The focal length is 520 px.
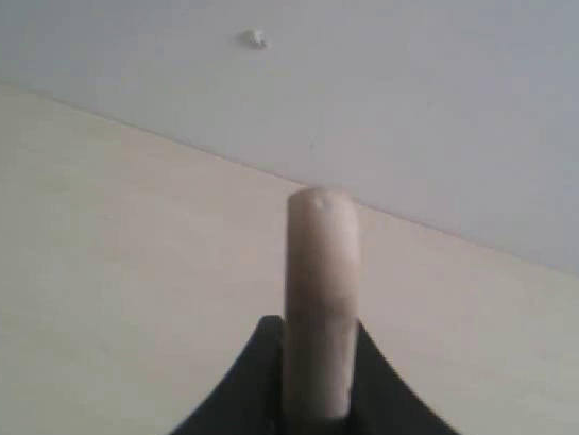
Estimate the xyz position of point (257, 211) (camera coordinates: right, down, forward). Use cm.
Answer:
(-2.9, -0.6, 47.8)

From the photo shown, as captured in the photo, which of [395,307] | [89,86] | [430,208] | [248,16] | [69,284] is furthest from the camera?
[430,208]

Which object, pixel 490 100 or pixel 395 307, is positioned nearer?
pixel 395 307

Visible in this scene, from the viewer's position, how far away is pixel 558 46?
1.495 ft

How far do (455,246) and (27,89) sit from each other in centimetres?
45.5

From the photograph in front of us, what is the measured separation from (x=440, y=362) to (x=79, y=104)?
407 millimetres

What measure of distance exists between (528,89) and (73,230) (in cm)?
40.6

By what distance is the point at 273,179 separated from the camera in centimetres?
53.5

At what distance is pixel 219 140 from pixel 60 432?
1.072 ft

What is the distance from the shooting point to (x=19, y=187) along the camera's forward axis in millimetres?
398

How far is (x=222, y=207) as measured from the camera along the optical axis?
46.4 cm

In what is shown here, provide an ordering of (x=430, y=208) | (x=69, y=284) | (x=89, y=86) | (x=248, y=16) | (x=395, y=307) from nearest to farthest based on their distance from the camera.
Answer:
(x=69, y=284), (x=395, y=307), (x=248, y=16), (x=89, y=86), (x=430, y=208)

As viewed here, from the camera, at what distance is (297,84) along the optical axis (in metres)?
0.493

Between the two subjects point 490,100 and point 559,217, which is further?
point 559,217

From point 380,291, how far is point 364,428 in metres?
0.369

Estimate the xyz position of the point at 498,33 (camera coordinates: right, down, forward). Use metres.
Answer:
(0.183, -0.161, 0.454)

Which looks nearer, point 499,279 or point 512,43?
point 512,43

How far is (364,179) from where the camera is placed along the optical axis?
1.770 ft

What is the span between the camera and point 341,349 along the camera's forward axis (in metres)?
0.084

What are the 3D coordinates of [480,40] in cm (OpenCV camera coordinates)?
(16.9, -15.6, 45.9)

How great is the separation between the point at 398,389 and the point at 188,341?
0.858ft

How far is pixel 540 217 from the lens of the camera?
21.51 inches

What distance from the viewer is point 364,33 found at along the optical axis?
46.4 centimetres
